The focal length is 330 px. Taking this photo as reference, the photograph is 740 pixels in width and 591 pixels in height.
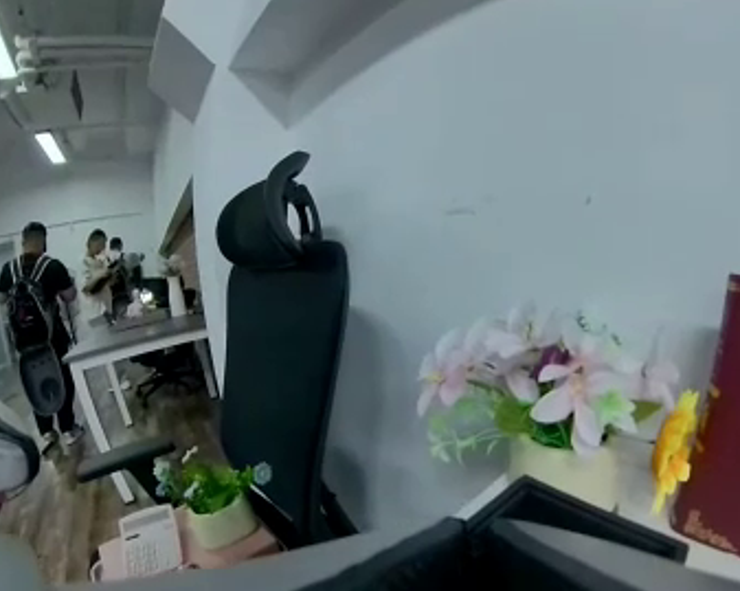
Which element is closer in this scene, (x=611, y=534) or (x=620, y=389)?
(x=611, y=534)

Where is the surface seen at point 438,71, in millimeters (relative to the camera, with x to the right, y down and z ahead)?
(77, -324, 441)

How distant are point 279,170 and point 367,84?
0.819 ft

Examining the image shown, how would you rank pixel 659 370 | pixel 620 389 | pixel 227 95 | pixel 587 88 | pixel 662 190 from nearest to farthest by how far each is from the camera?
pixel 620 389 → pixel 659 370 → pixel 662 190 → pixel 587 88 → pixel 227 95

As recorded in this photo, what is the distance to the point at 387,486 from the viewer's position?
0.67 meters

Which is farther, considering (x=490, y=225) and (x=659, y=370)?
(x=490, y=225)

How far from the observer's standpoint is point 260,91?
2.721 ft

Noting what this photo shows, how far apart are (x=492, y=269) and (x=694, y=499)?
330mm

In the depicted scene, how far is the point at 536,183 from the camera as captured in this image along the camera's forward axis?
1.097ft

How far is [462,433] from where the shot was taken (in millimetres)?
256

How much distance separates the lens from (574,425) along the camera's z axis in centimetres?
17.2

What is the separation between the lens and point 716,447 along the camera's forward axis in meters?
0.13

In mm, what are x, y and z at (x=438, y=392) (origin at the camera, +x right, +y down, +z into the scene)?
(47, 70, 231)

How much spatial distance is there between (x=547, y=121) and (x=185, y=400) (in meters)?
2.92

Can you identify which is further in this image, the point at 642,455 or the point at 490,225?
the point at 490,225

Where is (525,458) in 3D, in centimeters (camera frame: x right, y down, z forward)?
(12.2, 13.2, 22.7)

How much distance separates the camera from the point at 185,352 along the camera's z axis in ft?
8.62

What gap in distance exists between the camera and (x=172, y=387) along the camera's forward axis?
262.4 cm

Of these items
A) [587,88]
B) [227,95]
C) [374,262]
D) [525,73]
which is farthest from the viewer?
[227,95]

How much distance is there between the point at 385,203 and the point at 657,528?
56.7 cm

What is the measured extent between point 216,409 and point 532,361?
8.192 ft

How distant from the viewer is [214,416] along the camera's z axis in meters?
2.20

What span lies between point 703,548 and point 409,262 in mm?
509
